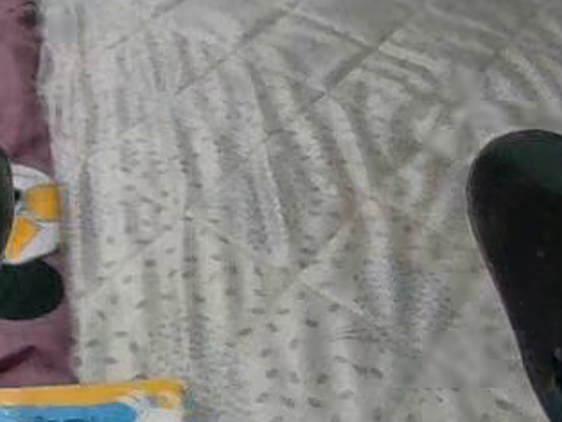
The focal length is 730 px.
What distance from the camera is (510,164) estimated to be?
96mm

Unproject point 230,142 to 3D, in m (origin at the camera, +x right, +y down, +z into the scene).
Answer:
(-0.040, -0.053, 0.571)

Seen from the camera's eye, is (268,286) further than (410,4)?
No

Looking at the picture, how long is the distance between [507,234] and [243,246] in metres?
0.41

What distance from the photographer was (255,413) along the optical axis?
1.384 ft

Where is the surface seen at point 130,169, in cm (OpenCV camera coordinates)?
(-11.3, -3.1, 53.9)

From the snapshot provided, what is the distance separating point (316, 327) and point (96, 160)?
0.682 feet

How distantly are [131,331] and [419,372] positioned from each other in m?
0.17

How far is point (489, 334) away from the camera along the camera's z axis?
18.69 inches

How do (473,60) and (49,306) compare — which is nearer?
(49,306)

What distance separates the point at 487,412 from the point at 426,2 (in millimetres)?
448

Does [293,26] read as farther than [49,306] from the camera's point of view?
Yes

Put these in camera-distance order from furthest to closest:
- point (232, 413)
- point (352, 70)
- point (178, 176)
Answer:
point (352, 70) > point (178, 176) > point (232, 413)

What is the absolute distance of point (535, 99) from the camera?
65.2 centimetres

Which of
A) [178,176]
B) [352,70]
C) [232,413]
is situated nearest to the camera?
[232,413]

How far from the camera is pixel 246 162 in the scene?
1.827ft

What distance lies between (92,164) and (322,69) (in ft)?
0.75

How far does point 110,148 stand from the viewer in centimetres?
55.2

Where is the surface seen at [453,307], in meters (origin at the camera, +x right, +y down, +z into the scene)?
(0.107, 0.060, 0.486)

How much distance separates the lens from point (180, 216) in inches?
20.23

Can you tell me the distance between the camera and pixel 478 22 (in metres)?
0.73

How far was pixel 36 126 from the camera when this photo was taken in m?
0.53

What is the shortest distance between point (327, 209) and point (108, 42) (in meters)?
0.27
